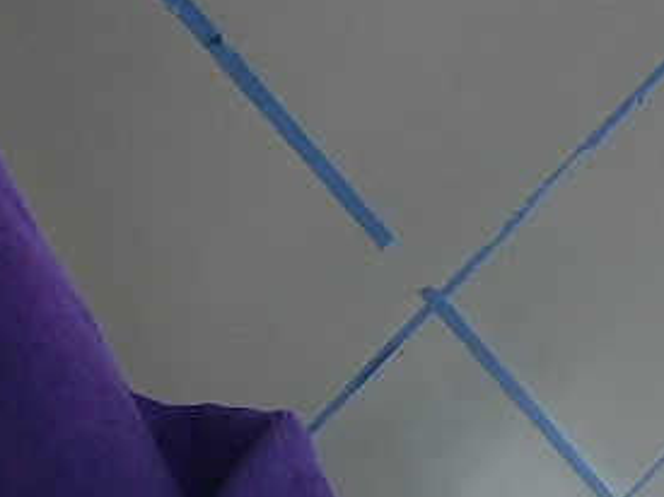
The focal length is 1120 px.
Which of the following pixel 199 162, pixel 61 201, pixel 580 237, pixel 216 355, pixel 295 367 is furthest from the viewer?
pixel 580 237

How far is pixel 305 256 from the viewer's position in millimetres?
619

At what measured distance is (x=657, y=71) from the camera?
726 mm

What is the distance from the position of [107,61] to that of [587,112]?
1.109 feet

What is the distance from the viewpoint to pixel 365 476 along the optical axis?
76.6 cm

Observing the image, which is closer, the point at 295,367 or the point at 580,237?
the point at 295,367

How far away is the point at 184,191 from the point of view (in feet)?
1.778

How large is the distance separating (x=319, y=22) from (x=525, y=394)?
1.278ft

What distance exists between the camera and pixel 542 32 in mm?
640

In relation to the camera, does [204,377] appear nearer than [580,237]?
Yes

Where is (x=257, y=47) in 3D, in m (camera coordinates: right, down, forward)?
(-0.035, -0.094, 0.522)

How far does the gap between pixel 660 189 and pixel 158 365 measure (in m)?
0.387

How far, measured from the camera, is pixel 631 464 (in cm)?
99.6

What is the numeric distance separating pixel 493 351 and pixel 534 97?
0.635ft

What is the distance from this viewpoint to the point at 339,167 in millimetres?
599

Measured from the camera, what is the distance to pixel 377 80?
1.911 ft

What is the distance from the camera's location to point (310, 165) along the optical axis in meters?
0.585

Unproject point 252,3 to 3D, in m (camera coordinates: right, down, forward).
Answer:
(-0.036, -0.112, 0.507)

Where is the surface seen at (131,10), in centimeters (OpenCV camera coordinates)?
(-8.5, -10.2, 47.0)

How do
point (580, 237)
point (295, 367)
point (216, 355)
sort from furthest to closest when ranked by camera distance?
point (580, 237) → point (295, 367) → point (216, 355)

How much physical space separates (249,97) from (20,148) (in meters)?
0.118

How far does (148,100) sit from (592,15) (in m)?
0.286
